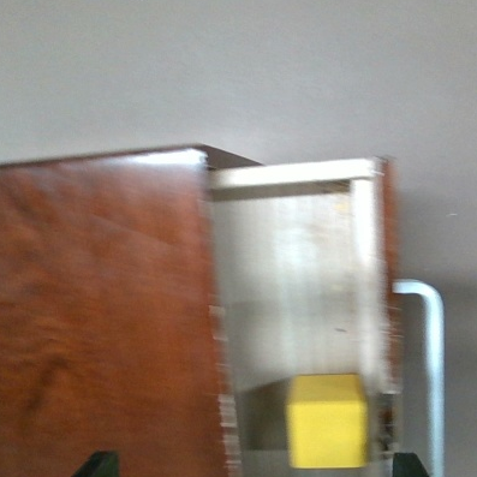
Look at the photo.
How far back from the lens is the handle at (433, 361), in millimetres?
Around 465mm.

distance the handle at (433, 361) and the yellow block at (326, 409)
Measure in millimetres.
I get 198mm.

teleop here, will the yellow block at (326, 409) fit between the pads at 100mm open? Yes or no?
yes

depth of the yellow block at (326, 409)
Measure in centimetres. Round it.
About 31cm.

